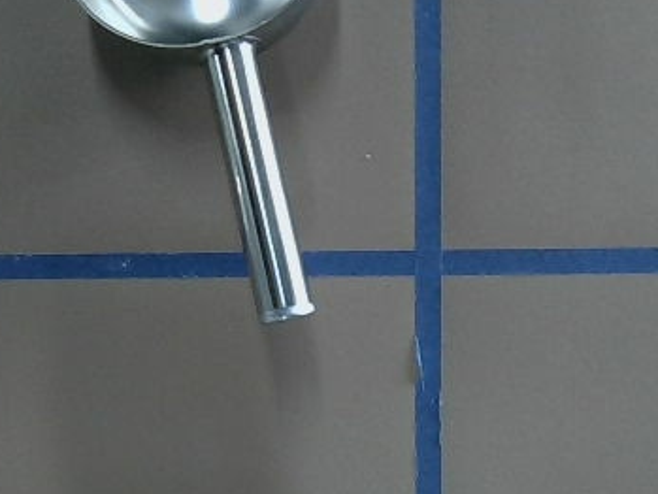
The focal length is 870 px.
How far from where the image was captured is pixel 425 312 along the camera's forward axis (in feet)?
1.098

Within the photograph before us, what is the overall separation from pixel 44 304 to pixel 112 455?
0.214 feet

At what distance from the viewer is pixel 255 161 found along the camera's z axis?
286mm

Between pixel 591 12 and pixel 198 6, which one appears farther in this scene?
pixel 591 12

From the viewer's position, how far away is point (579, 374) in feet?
1.092

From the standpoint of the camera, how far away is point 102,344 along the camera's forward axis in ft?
1.115

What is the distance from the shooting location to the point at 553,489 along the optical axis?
13.14 inches

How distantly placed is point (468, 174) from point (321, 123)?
0.195 ft

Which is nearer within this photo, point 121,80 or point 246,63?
point 246,63

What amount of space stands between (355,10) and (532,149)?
0.281 feet

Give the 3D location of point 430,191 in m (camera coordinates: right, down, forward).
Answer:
(0.039, -0.021, 0.334)

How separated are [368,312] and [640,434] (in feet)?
0.368

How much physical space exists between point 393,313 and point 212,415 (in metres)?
0.081

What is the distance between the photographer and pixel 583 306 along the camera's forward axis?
332 millimetres

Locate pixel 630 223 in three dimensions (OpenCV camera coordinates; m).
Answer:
(0.113, -0.009, 0.331)

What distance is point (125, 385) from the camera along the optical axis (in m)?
0.340

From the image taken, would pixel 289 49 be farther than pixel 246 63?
Yes

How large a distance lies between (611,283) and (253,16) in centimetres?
16.5

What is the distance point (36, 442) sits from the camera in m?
0.341

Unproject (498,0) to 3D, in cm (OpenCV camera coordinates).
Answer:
(6.4, -9.3, 33.2)

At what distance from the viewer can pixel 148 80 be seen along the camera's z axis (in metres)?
0.338
